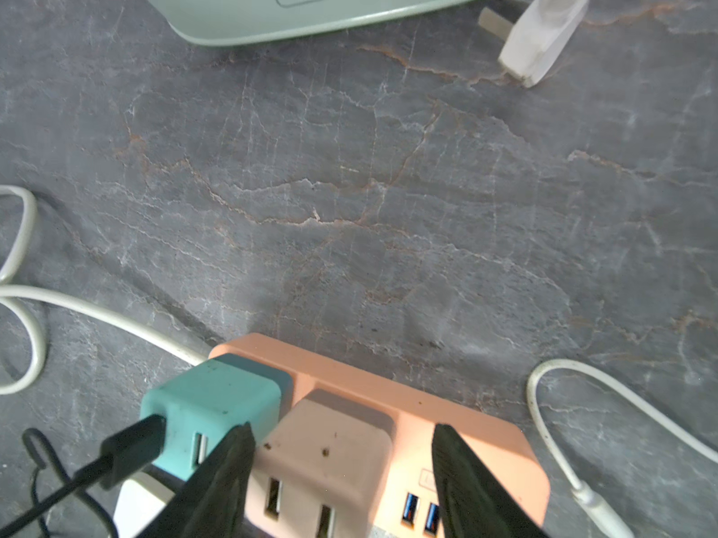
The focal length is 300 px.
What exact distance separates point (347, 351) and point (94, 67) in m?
0.28

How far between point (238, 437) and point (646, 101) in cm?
20.5

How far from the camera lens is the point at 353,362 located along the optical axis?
165 millimetres

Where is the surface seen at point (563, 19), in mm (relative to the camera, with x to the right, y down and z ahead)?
(74, -85, 113)

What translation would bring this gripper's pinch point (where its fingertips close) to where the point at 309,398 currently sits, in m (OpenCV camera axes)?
(-0.016, -0.002, 0.025)

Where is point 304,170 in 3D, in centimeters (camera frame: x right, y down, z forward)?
(-3.2, -5.4, 17.6)

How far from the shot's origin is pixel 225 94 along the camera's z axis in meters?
0.19

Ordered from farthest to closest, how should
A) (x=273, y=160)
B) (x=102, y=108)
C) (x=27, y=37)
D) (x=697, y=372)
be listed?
(x=27, y=37) → (x=102, y=108) → (x=273, y=160) → (x=697, y=372)

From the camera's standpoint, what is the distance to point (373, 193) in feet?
0.54

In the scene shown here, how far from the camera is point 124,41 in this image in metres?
0.21

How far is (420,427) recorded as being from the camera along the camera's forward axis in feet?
0.39

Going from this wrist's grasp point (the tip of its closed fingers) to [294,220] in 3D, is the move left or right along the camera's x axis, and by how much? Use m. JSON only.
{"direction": "left", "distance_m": 0.034}

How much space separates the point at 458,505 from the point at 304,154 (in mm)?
165

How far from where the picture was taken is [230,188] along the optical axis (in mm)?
187

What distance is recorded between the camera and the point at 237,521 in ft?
0.26

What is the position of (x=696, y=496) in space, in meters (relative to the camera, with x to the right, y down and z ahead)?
(0.138, 0.087, 0.131)

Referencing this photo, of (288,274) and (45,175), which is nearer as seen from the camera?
(288,274)

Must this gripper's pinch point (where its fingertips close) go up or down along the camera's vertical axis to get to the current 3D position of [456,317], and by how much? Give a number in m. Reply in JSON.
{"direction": "up", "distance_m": 0.028}

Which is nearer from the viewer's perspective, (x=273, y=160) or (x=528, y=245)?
(x=528, y=245)

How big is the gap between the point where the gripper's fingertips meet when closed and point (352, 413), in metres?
0.02

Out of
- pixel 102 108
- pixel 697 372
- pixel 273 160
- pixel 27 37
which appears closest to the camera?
pixel 697 372

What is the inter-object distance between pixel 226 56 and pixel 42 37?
18.8cm

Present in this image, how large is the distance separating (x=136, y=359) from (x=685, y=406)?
0.976ft

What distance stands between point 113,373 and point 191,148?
0.16 metres

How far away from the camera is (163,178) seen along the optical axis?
20.0 cm

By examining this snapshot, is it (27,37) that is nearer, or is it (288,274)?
(288,274)

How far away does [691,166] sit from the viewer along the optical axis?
0.14m
